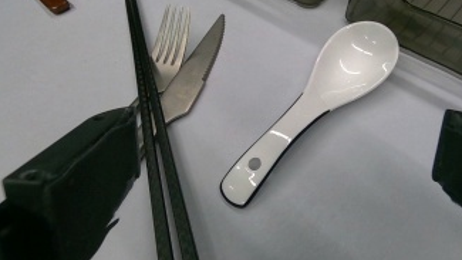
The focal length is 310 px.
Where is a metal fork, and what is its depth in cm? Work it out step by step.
Pixel: (169, 36)
Edge pixels: (155, 44), (184, 53)
Apparent size = √((184 - 155)² + (53 - 44)²) = 30 px
True size ≈ 2.1 cm
Depth = focal length · true size / apparent size = 310 · 2.1 / 30 = 21.7 cm
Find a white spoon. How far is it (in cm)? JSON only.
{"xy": [351, 63], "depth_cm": 18.1}
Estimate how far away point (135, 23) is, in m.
0.229
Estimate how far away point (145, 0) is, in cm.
25.9
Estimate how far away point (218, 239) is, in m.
0.134
